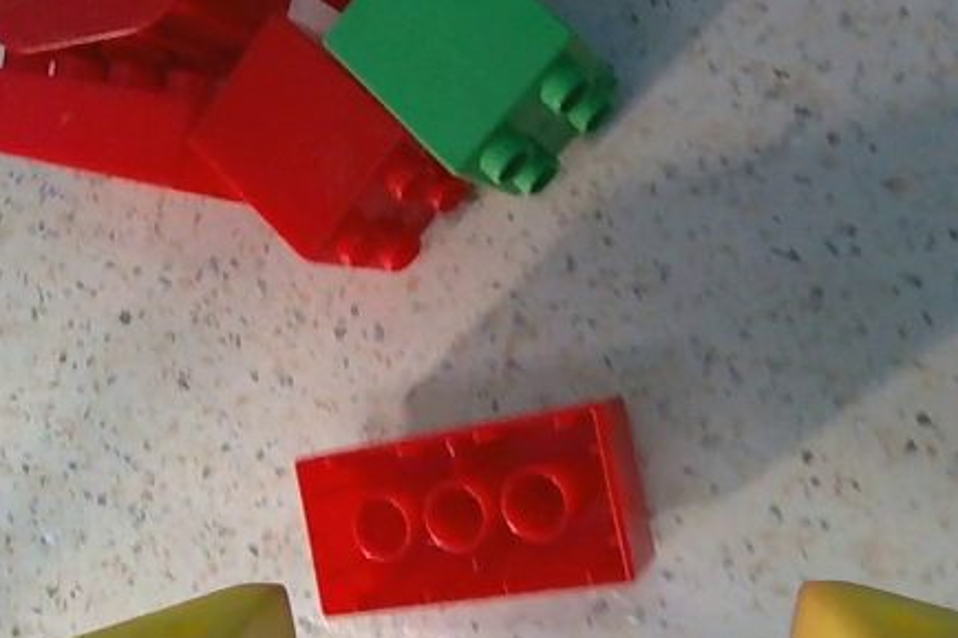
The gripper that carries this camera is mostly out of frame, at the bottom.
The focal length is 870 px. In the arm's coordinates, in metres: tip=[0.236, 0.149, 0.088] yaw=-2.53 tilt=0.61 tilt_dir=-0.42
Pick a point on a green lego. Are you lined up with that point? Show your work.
Green lego: at (488, 78)
Where the gripper would land if lowered vertically: (677, 504)
Gap right in the picture ≈ -0.024 m
Gap up in the picture ≈ 0.077 m
Picture right, in the arm's axes = (cos(yaw), sin(yaw)) = (cos(-2.53), sin(-2.53)) = (-0.819, -0.574)
Picture up, in the arm's axes = (-sin(yaw), cos(yaw)) = (0.574, -0.819)
Move = gap right × picture right + gap up × picture up = -0.024 × (-0.819, -0.574) + 0.077 × (0.574, -0.819) = (0.064, -0.049) m
Target = tip + move = (0.236, 0.149) + (0.064, -0.049) = (0.300, 0.100) m
Distance to move = √(0.064² + (-0.049)²) = 0.081 m
Lined up (within 0.02 m)? 0.081 ≥ 0.02, so no
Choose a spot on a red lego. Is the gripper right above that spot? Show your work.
Red lego: at (513, 506)
Where the gripper would land if lowered vertically: (677, 504)
Gap right in the picture ≈ -0.025 m
Gap up in the picture ≈ 0.002 m
Picture right, in the arm's axes = (cos(yaw), sin(yaw)) = (cos(-2.53), sin(-2.53)) = (-0.819, -0.574)
Picture up, in the arm's axes = (-sin(yaw), cos(yaw)) = (0.574, -0.819)
Move = gap right × picture right + gap up × picture up = -0.025 × (-0.819, -0.574) + 0.002 × (0.574, -0.819) = (0.022, 0.013) m
Target = tip + move = (0.236, 0.149) + (0.022, 0.013) = (0.258, 0.162) m
Distance to move = √(0.022² + 0.013²) = 0.026 m
Lined up (within 0.02 m)? 0.026 ≥ 0.02, so no
